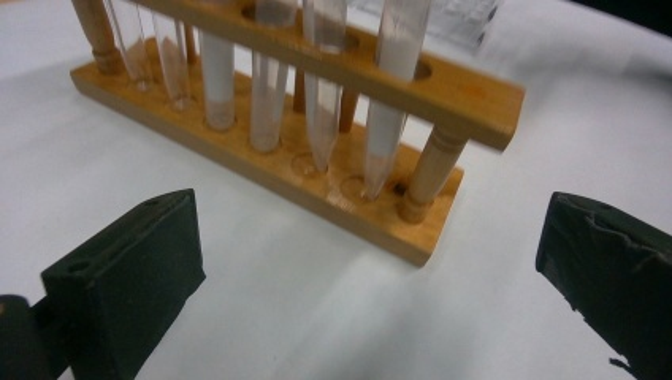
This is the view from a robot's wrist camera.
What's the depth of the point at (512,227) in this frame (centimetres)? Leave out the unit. 20
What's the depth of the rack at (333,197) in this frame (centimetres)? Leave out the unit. 17
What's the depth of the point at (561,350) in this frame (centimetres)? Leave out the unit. 15
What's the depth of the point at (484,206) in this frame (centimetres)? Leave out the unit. 20
